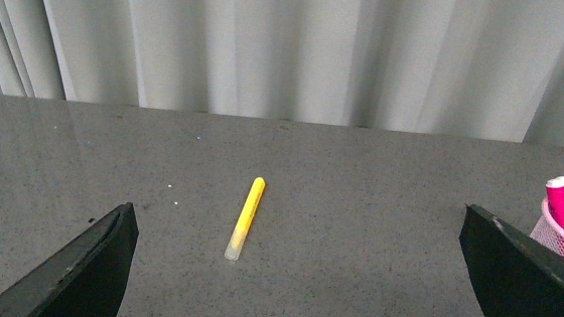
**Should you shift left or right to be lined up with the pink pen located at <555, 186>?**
right

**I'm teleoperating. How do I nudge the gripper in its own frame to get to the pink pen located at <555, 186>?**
right 265 mm, down 154 mm, forward 217 mm

